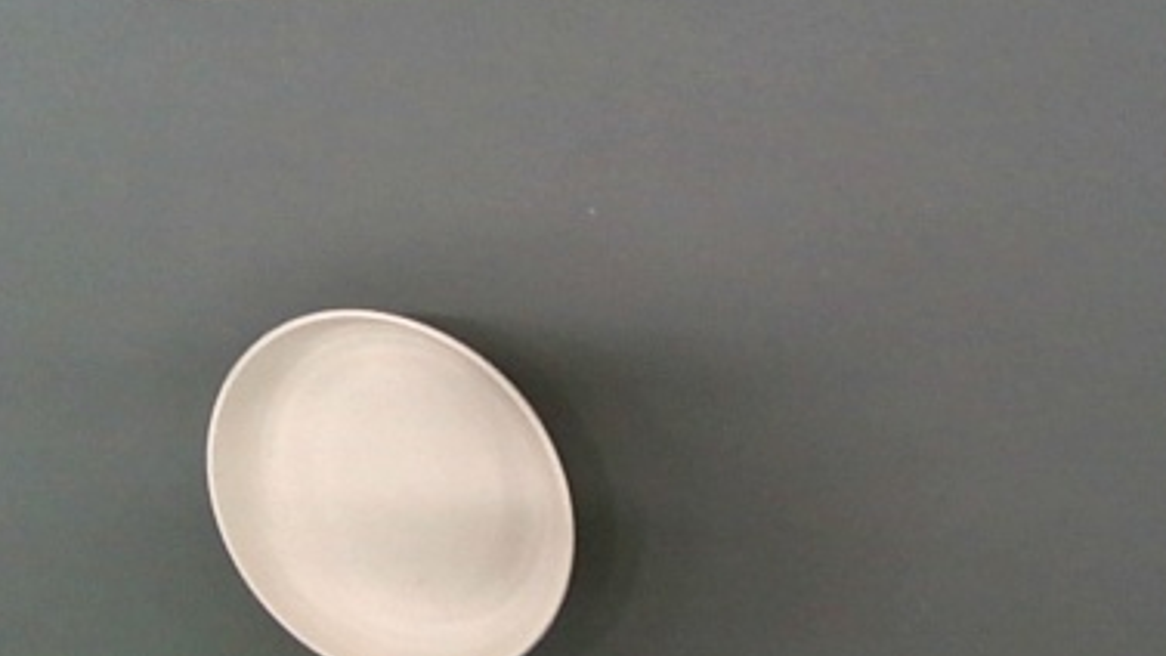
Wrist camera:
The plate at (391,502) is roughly 19.8 cm across.
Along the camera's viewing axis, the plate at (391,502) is 60.5 cm out.
